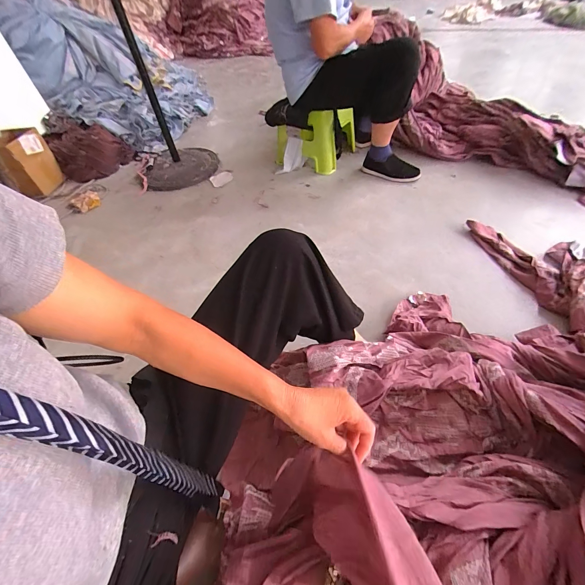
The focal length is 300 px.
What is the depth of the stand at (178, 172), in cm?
150.9
